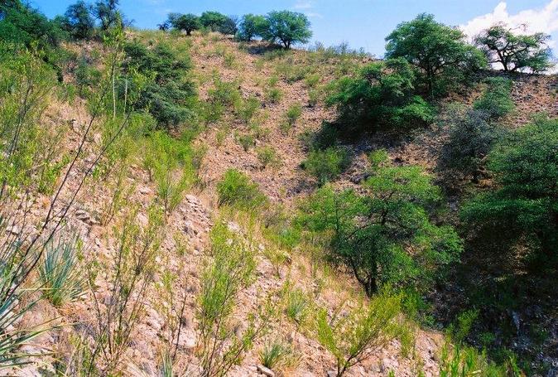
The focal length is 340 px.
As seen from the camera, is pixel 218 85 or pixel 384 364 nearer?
pixel 384 364

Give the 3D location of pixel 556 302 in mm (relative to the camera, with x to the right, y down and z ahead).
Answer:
(7110, 2903, 8695)

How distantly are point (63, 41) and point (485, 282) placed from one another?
21.4 m

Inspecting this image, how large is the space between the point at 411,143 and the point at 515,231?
5393 millimetres

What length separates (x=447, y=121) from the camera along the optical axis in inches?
547

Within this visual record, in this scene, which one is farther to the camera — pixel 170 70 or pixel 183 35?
pixel 183 35

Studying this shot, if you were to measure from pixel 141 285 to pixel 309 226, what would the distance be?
5942mm

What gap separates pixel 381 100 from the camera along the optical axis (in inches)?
596

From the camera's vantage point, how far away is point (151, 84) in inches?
505

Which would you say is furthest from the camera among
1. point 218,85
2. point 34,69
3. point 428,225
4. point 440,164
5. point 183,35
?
point 183,35

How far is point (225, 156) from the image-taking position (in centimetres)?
1348

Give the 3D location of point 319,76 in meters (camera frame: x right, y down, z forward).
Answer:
(2.35, -6.53, 19.84)

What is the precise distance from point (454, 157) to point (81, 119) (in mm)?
11905

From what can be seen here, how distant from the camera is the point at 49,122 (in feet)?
18.8

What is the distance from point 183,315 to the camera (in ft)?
10.9

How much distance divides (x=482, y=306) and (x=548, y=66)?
13820 millimetres

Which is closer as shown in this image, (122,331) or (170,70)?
(122,331)

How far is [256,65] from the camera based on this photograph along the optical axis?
21.3 m

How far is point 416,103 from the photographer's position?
14734mm

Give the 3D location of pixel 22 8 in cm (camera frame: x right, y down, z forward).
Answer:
(-1203, -844, 1595)

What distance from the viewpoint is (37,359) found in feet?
6.90

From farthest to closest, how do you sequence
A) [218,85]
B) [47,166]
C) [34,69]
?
1. [218,85]
2. [34,69]
3. [47,166]

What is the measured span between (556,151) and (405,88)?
21.8ft
